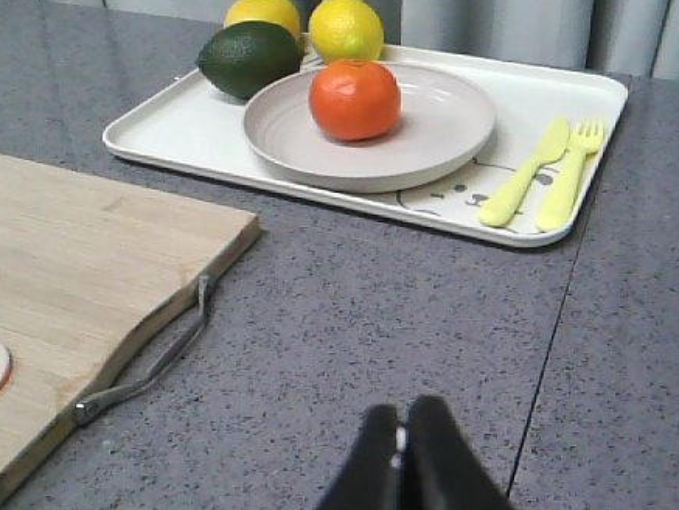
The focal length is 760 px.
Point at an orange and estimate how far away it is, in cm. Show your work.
Location: (355, 97)
Endpoints: (309, 100), (400, 100)
Size in the image = 400 − 309 = 91 px
Actual size ≈ 6.9 cm
Distance from the camera = focal length × actual size ÷ size in the image = 760 × 6.9 ÷ 91 = 57.6 cm
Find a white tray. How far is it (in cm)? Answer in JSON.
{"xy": [185, 128], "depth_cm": 63.8}
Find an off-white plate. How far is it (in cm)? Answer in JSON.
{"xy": [445, 126], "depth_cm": 62.2}
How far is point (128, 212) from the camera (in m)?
0.514
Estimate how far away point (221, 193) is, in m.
0.562
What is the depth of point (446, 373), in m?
0.410
